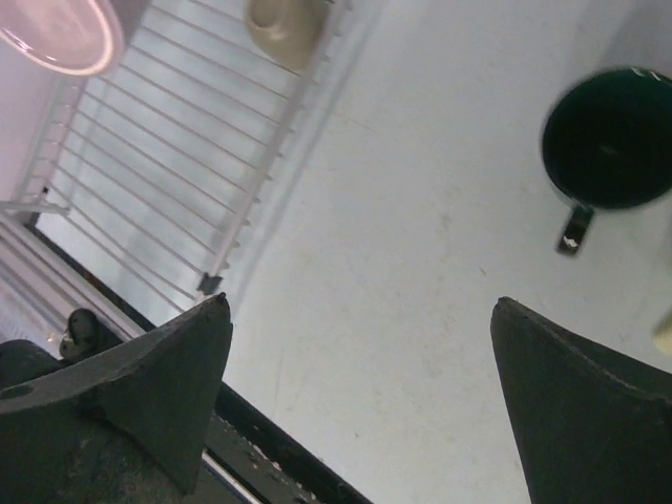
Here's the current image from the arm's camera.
<question>Quick sanity check: the green cup at 620,137 more than 21 centimetres out from the camera?</question>
<answer>Yep.</answer>
<question>Based on this photo, what's the distance between the green cup at 620,137 and the spot at pixel 474,144? Roughly is fine. Don't use digits.</question>
<answer>Eleven centimetres.</answer>
<question>Checking: how far is the spot at pixel 630,120 from my camera right now? Roughly is fine. Don't use digits.</question>
<answer>Thirty centimetres.</answer>
